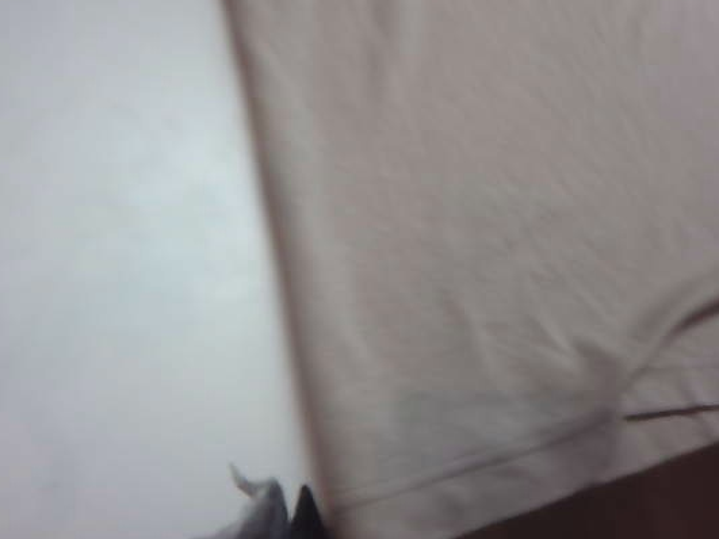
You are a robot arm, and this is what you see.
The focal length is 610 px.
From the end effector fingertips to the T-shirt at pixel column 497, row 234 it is 0.218 m.
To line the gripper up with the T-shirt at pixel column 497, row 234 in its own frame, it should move 0.079 m to the right and 0.051 m down.
